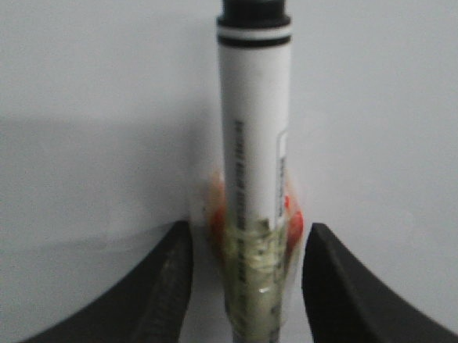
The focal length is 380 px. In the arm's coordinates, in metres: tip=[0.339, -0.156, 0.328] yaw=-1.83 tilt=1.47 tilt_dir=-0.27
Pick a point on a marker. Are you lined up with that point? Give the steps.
Marker: at (253, 23)
Spot straight below the gripper: (249, 249)
Offset right in the image ≈ -0.008 m
Offset up in the image ≈ -0.012 m (as if seen from straight overhead; perspective puts the point's pixel above the landing spot)
Image right, in the arm's axes = (cos(yaw), sin(yaw)) = (cos(-1.83), sin(-1.83)) = (-0.256, -0.967)
Image up, in the arm's axes = (-sin(yaw), cos(yaw)) = (0.967, -0.256)
Move = offset right × image right + offset up × image up = -0.008 × (-0.256, -0.967) + (-0.012) × (0.967, -0.256) = (-0.010, 0.011) m
New position = tip + move = (0.339, -0.156) + (-0.010, 0.011) = (0.329, -0.145) m
Distance to move = √((-0.010)² + 0.011²) = 0.015 m
Lined up (within 0.02 m)? 0.015 < 0.02, so yes
